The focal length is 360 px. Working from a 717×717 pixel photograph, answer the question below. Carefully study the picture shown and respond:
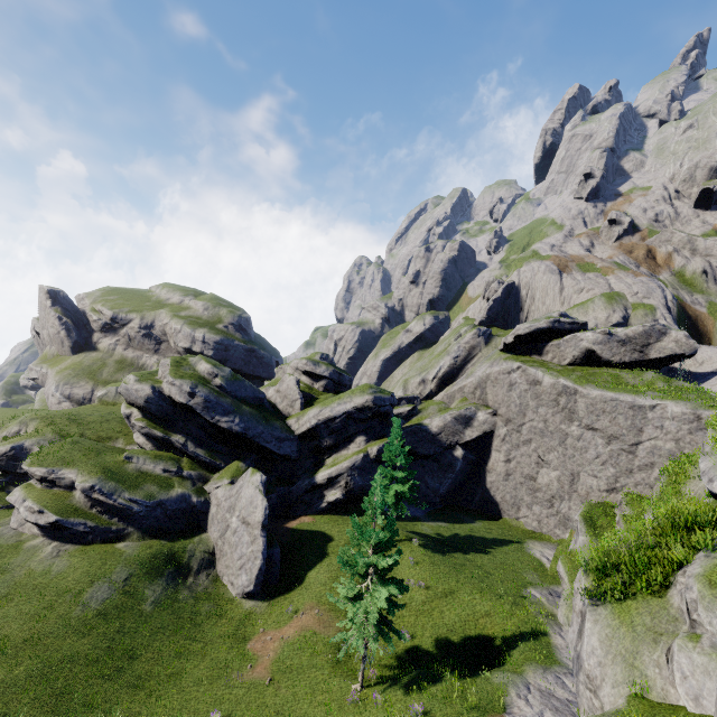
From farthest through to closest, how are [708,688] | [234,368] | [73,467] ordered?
[234,368], [73,467], [708,688]

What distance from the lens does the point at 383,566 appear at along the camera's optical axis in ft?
60.8

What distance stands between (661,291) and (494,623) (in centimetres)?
5649

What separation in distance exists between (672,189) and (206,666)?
111931 mm

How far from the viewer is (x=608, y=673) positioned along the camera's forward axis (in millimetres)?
11633

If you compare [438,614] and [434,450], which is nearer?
[438,614]

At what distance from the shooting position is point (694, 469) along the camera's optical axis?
24.5 metres

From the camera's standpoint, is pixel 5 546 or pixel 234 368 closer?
pixel 5 546

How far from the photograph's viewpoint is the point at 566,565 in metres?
25.6

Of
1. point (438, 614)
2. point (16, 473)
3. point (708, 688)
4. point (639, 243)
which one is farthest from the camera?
point (639, 243)

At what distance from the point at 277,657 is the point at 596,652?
59.5 feet

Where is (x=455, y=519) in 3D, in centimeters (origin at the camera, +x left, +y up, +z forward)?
(-1058, -1756, 3916)

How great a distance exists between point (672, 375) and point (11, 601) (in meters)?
66.0

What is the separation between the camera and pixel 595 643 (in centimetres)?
1248

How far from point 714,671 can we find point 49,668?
1131 inches

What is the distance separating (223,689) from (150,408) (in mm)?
24366

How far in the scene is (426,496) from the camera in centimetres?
4231

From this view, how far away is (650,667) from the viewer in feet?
36.6

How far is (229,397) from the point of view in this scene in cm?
3656

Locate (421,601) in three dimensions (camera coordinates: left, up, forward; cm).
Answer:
(-438, -1678, 2480)

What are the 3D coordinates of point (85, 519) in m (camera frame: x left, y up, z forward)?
(21.15, -12.47, 27.80)

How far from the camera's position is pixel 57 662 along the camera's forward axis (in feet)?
63.4

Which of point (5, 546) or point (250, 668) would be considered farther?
point (5, 546)
